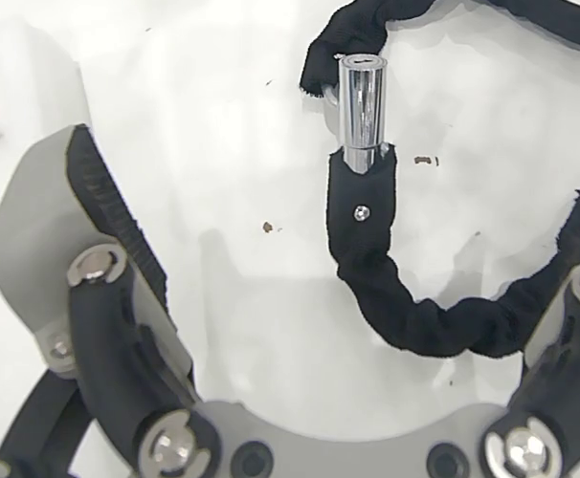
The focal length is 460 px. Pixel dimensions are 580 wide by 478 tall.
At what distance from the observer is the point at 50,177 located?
4.00 inches

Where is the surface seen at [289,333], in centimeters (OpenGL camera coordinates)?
(0.0, -4.1, -21.6)

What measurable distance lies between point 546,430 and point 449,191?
16.3 cm

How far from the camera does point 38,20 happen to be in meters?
0.262

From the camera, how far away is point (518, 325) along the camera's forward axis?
181 mm

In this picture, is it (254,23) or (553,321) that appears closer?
(553,321)

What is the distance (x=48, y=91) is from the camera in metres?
0.218

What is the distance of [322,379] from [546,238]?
119 millimetres

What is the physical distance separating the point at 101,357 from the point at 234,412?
2.6 centimetres

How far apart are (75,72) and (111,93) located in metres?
0.023

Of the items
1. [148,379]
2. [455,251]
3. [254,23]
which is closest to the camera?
[148,379]

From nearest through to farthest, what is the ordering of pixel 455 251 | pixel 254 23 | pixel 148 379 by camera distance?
pixel 148 379 < pixel 455 251 < pixel 254 23

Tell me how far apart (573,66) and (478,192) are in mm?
89

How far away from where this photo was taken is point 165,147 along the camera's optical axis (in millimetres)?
239

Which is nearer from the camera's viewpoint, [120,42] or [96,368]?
[96,368]

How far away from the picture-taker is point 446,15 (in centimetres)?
22.5

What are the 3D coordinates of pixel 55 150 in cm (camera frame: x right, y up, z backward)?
(-5.1, 2.0, -10.6)

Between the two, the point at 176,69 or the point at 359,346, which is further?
the point at 176,69

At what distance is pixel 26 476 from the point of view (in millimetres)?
82

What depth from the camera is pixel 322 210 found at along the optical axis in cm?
22.2

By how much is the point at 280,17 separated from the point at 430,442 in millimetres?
232

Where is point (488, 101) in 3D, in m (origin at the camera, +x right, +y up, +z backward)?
(0.101, 0.068, -0.216)

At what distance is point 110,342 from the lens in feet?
0.279
